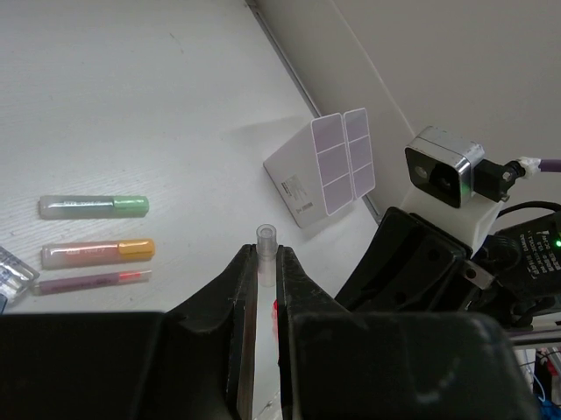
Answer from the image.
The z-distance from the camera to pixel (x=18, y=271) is 319 mm.
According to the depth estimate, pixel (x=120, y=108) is 476 mm from the camera.
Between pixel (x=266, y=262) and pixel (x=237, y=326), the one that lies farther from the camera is pixel (x=266, y=262).
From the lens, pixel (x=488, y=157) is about 672 mm away.
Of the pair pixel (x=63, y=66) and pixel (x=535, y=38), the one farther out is pixel (x=535, y=38).
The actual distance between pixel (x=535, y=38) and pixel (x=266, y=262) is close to 676 mm.
